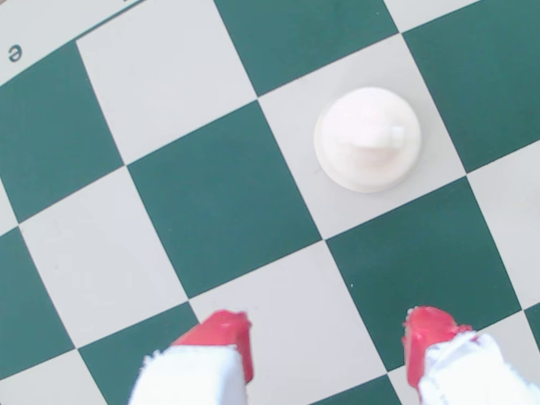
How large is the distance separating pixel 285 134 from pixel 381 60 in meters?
0.03

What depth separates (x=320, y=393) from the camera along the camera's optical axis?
0.16m

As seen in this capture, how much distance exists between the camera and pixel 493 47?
0.15 meters

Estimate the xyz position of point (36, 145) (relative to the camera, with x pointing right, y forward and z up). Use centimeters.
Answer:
(-6.4, 16.7, 1.5)

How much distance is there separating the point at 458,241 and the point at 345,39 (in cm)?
5.5

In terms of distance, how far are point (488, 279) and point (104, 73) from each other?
109 millimetres

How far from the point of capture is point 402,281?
157 millimetres

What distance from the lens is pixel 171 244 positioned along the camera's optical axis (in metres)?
0.16

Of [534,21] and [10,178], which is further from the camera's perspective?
[10,178]

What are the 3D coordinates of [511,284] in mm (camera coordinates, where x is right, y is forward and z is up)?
(58, 153, -20)

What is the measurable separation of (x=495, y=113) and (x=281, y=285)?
0.217 feet

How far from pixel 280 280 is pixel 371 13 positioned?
0.07m

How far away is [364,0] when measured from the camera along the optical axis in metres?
0.15

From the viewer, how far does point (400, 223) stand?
0.16 meters

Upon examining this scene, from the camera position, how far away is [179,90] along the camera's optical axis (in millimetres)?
161

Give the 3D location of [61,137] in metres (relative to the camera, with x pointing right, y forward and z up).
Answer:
(-0.056, 0.166, 0.017)

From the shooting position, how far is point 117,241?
6.54 inches

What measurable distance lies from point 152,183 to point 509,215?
0.09m

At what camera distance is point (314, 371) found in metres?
0.16
